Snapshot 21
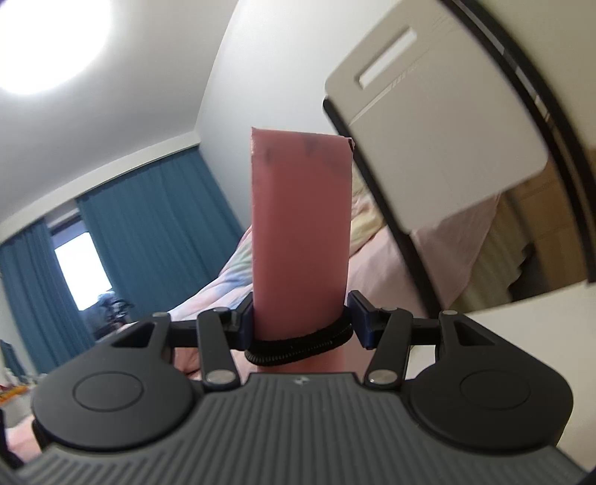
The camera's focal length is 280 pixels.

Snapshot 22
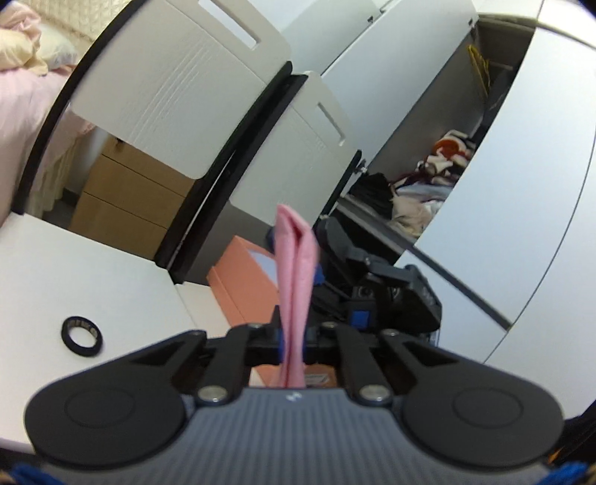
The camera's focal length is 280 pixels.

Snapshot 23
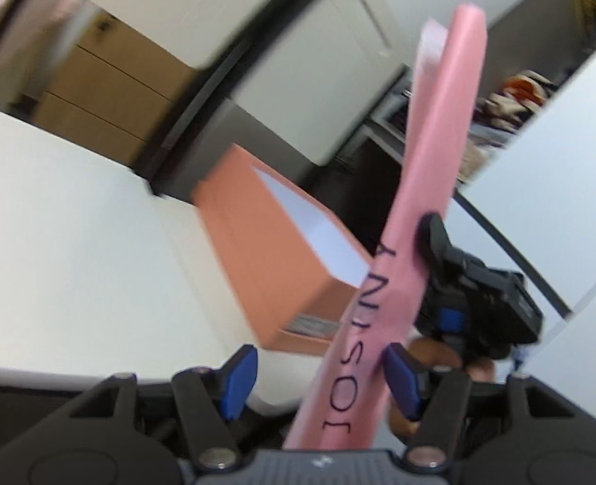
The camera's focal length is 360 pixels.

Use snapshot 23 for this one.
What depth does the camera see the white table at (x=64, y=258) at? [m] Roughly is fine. 0.3 metres
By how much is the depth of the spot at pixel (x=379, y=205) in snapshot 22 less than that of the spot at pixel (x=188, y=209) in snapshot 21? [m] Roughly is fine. 2.2 metres
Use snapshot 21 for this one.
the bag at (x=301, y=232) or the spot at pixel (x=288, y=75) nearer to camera The bag at (x=301, y=232)
